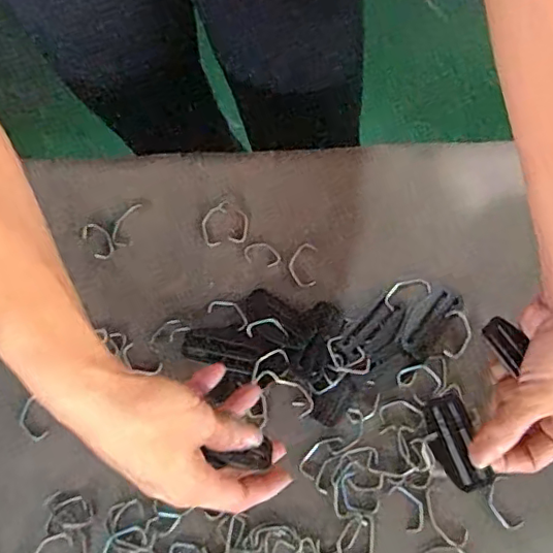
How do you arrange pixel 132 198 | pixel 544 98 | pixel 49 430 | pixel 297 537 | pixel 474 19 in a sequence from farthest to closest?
pixel 474 19
pixel 132 198
pixel 49 430
pixel 297 537
pixel 544 98

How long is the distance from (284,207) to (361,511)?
0.236 m

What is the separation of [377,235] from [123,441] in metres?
0.252

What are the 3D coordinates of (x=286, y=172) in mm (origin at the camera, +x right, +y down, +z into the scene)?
(9, -85, 484)

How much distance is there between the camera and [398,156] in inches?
18.60

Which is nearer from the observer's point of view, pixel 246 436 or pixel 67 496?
pixel 246 436

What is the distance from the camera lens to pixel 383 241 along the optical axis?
0.455 metres

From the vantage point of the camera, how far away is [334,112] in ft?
1.758

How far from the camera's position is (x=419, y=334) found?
42.0 centimetres

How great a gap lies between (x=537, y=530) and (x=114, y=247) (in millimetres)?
375

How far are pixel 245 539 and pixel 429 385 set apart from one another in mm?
165

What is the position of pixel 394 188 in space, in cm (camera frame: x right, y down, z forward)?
(9.6, -7.1, 46.6)

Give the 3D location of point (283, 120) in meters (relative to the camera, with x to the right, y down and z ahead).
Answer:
(0.008, -0.148, 0.563)

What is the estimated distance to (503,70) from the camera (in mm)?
300

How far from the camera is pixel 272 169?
1.592 ft

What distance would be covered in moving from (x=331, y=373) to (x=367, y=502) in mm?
91

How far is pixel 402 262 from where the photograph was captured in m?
0.446

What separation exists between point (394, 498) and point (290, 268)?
183 millimetres

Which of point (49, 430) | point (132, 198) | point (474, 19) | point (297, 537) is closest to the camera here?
point (297, 537)

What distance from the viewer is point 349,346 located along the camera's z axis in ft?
1.381

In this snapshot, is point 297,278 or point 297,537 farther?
point 297,278

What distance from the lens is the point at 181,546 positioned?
1.320 feet

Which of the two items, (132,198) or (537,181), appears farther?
(132,198)
